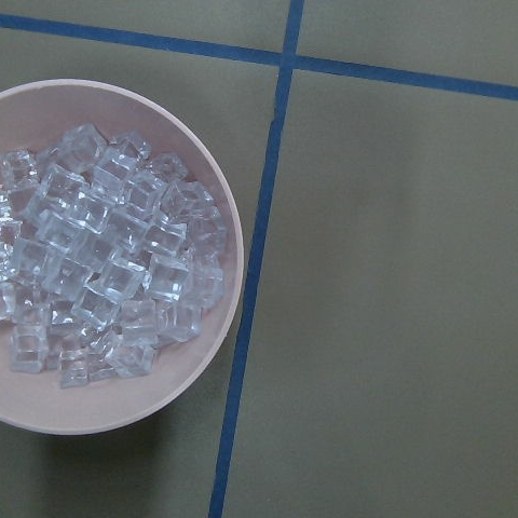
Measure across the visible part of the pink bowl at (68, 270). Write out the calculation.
True span ≈ 20.0 cm
Endpoints: (68, 80), (68, 433)
Span in pixels = 433 - 80 = 353 px
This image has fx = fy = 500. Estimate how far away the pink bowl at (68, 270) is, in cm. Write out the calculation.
Depth = focal length · true span / span in pixels = 500 · 20.0 / 353 = 28.3 cm
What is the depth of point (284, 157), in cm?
37.2
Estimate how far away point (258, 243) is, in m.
0.374
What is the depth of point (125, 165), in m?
0.319
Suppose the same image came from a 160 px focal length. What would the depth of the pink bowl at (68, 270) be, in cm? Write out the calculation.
Depth = focal length · true span / span in pixels = 160 · 20.0 / 353 = 9.1 cm
